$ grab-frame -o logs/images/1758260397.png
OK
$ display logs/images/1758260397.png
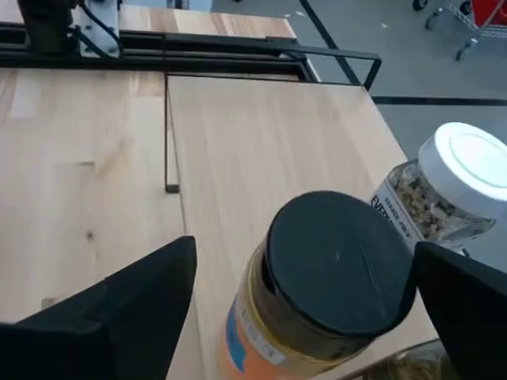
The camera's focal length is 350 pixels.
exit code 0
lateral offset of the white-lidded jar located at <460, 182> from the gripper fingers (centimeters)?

The off-center distance of the white-lidded jar located at <460, 182> from the gripper centerline is 6 centimeters right.

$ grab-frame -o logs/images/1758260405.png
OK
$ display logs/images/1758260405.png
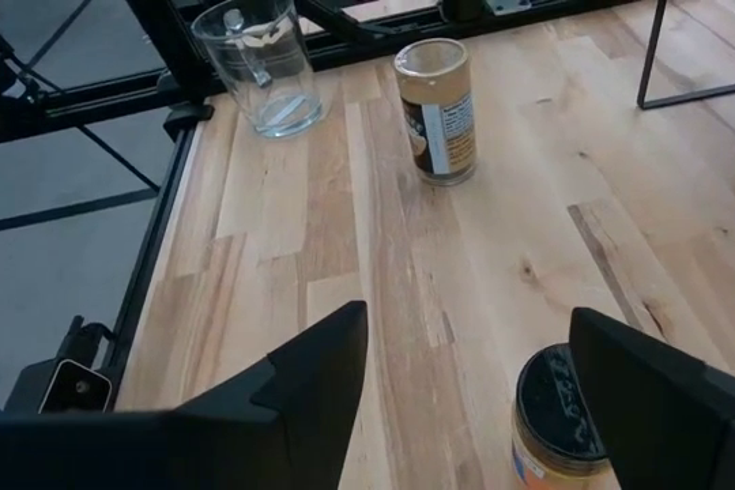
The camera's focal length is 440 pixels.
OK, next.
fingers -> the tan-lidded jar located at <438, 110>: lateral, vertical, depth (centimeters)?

Seen from the gripper's frame, the fingertips reach the tan-lidded jar located at <438, 110> by moving 0 centimeters left, 4 centimeters up and 27 centimeters forward.

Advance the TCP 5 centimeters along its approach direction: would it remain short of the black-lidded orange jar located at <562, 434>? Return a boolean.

False

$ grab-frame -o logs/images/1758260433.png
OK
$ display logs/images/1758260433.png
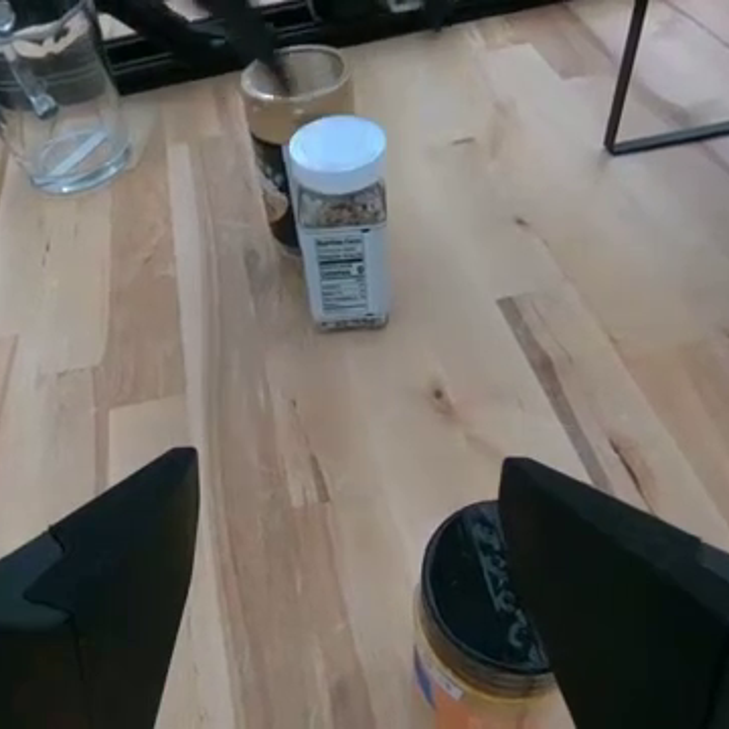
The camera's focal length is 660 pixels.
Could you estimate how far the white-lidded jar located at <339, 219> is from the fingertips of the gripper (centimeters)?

The distance separating the white-lidded jar located at <339, 219> from the fingertips is 22 centimeters.

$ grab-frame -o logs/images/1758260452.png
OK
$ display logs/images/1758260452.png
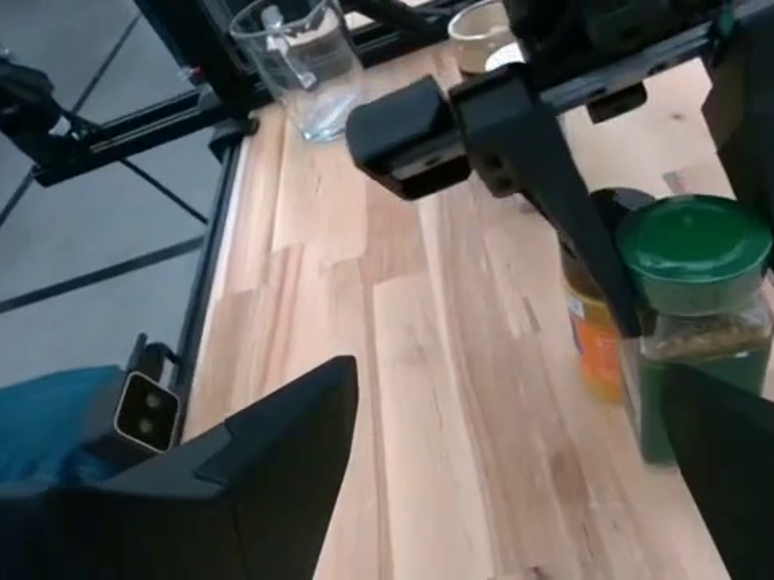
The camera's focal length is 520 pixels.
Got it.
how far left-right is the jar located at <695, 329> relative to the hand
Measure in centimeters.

The horizontal offset in the image from the tool tip to the jar located at <695, 329> is 6 centimeters right.

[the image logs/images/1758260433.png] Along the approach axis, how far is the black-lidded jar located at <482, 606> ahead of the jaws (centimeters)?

Along the gripper's pointing direction, the black-lidded jar located at <482, 606> lies ahead of the fingertips by 3 centimeters.

